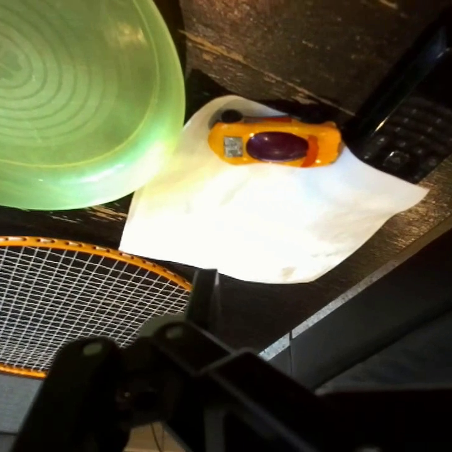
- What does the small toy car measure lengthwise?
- I make the small toy car about 0.075 metres.
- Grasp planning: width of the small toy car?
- About 0.026 metres across.
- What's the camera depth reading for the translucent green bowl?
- It's about 0.246 metres away.
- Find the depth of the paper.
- Somewhere near 0.318 metres.
